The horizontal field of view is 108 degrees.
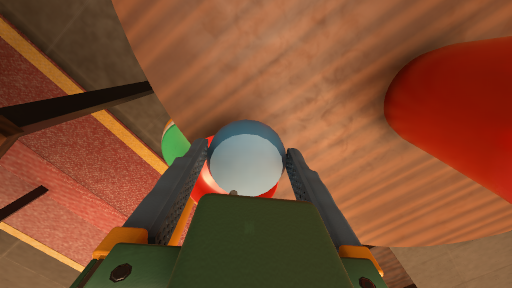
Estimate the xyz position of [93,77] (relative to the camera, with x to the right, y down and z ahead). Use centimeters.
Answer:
(-89.4, -36.6, 103.6)

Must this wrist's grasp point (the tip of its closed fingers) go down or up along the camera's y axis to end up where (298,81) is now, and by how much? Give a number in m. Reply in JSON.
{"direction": "up", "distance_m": 0.114}

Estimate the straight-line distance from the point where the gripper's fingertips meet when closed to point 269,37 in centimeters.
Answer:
21.5

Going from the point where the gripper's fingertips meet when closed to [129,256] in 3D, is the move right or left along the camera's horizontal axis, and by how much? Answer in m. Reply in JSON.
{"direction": "left", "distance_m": 0.028}

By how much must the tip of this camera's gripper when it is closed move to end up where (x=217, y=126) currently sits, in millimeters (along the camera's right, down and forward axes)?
(-64, -39, 181)

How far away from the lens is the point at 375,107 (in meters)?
0.343

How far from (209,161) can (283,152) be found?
6.1 cm

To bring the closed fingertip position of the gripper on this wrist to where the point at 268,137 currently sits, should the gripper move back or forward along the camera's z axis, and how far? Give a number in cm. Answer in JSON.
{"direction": "back", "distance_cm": 2.1}

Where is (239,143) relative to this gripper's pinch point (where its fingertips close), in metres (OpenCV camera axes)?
(-0.005, -0.007, -0.022)

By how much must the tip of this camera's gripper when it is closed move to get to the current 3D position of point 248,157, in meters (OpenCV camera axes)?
(0.001, 0.004, -0.017)

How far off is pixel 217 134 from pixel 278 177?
2.46 inches

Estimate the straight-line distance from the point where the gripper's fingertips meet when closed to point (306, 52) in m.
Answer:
0.224

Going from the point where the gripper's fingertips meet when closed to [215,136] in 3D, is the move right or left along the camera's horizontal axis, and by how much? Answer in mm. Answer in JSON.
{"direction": "left", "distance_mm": 26}

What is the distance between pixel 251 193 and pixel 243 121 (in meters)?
0.063

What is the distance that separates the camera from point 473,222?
46.6 cm

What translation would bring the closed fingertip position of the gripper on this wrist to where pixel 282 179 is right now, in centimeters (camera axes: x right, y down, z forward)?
(6.4, 6.8, 23.2)

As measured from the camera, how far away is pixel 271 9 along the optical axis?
0.916 ft

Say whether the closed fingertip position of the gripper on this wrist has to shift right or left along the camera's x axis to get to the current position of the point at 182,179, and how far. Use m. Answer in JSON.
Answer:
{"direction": "left", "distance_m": 0.034}

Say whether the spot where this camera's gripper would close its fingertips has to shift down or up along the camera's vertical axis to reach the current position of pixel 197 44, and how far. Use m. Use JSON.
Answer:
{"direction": "up", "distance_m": 0.163}

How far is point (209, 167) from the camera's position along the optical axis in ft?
0.509
